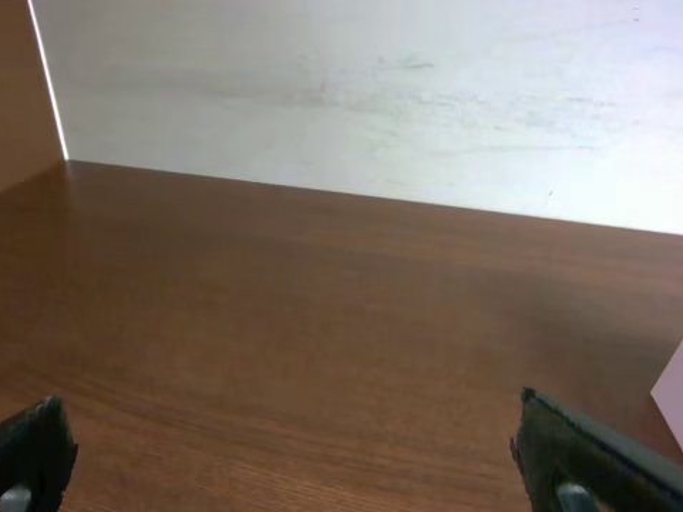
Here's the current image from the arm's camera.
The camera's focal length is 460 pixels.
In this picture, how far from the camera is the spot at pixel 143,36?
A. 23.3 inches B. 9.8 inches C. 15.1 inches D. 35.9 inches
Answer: A
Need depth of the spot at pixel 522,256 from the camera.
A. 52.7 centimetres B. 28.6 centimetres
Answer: A
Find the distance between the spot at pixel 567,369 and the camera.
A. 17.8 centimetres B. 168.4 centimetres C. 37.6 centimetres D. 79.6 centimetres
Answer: C
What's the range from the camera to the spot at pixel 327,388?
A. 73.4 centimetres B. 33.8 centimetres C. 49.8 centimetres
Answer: B
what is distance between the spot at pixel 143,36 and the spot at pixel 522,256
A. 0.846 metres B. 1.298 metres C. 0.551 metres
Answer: C
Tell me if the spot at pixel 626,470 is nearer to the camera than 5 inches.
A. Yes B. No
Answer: A
